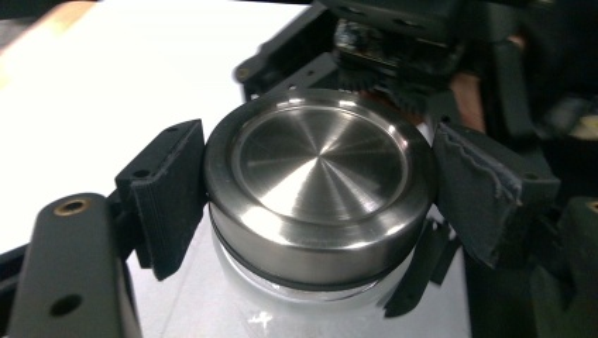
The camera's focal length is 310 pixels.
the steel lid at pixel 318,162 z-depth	96 millimeters
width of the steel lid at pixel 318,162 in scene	68 millimeters
